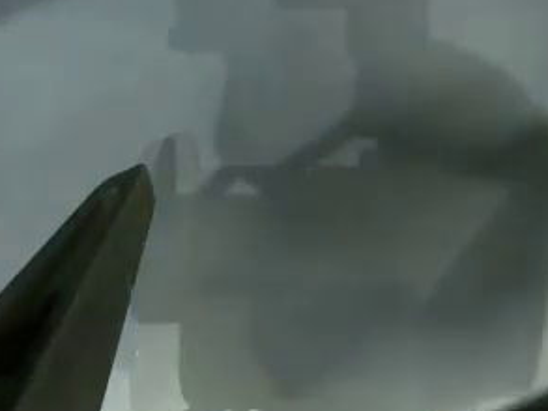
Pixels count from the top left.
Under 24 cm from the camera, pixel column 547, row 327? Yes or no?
yes
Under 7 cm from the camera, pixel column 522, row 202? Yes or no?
no
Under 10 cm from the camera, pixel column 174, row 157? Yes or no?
no
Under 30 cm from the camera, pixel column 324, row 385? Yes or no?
yes
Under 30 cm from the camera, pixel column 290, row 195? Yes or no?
yes
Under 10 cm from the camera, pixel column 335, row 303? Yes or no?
no
